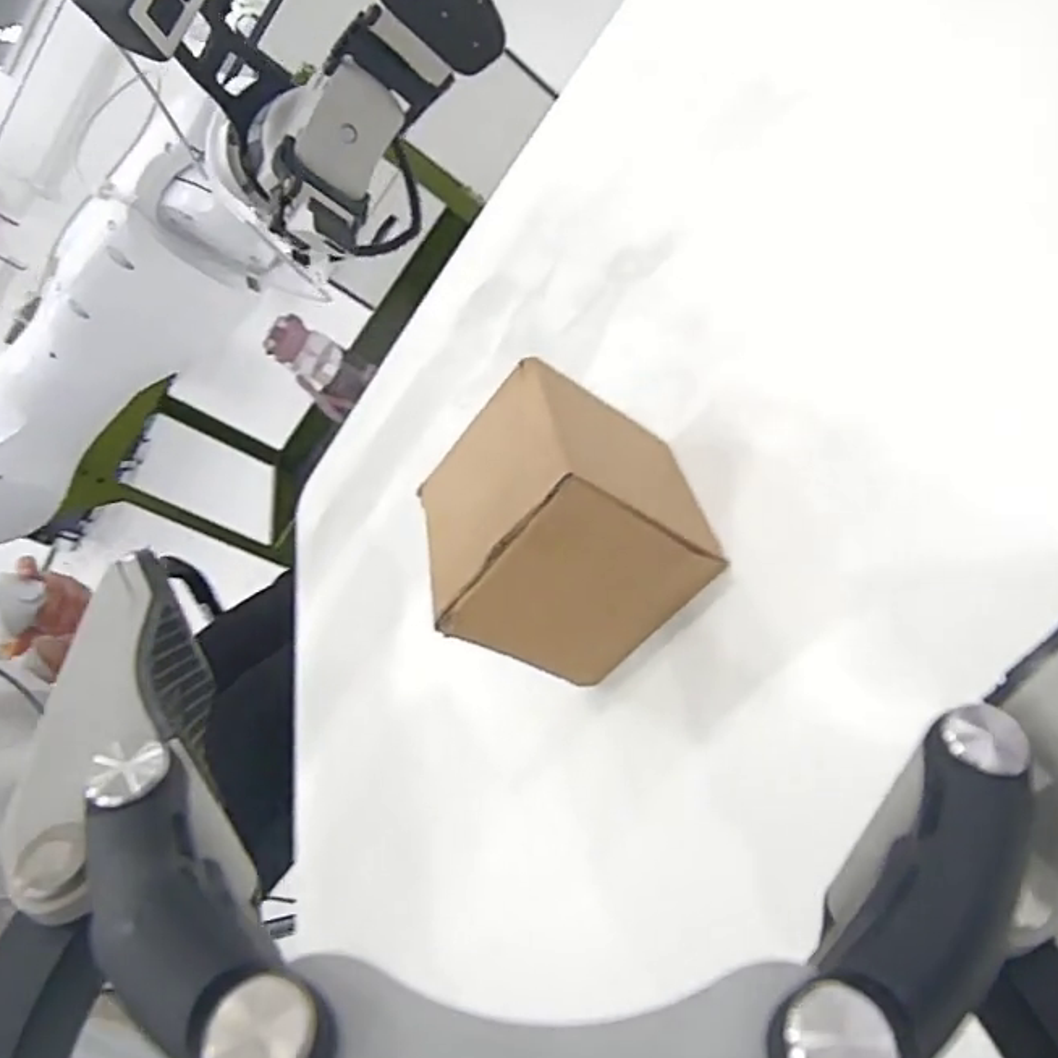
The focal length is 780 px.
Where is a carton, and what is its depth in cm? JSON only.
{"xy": [567, 529], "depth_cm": 26.9}
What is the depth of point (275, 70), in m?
0.402
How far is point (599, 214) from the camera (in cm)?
49.9
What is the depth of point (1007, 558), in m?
0.210
